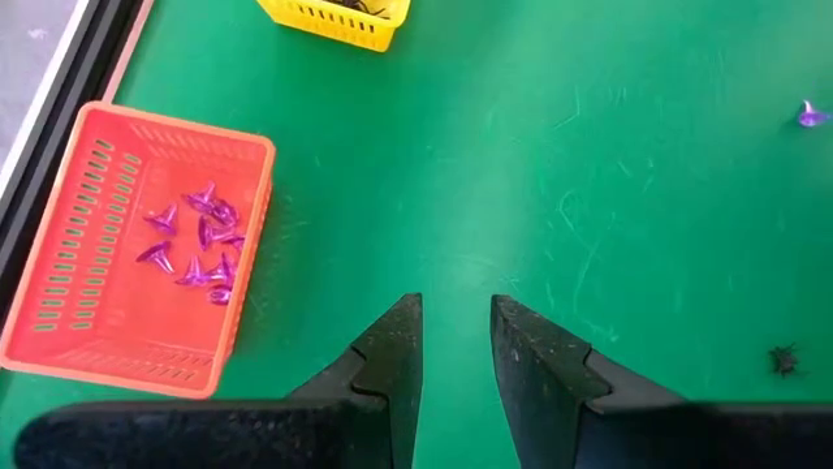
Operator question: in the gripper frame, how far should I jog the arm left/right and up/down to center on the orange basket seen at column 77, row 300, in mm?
Move the gripper 223 millimeters left and 68 millimeters down.
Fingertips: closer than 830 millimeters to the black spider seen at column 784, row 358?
Yes.
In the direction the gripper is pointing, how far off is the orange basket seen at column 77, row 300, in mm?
Approximately 132 millimeters.
